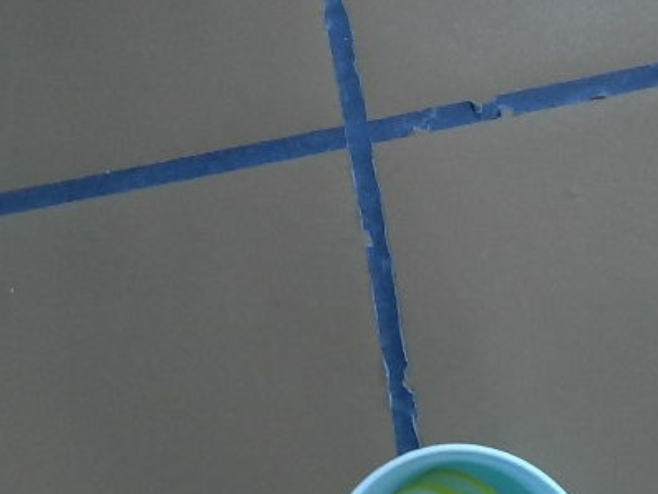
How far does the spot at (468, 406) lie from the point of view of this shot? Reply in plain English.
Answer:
The range from the camera to the spot at (468, 406) is 284 mm.
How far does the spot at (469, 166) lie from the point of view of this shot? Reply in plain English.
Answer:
The range from the camera to the spot at (469, 166) is 305 mm.
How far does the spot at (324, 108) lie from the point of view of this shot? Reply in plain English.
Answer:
The range from the camera to the spot at (324, 108) is 321 mm.
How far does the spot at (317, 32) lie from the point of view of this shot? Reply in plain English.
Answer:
The range from the camera to the spot at (317, 32) is 329 mm.
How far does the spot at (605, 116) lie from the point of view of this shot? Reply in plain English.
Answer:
The range from the camera to the spot at (605, 116) is 299 mm.
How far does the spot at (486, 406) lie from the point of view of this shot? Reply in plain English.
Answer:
The range from the camera to the spot at (486, 406) is 283 mm.
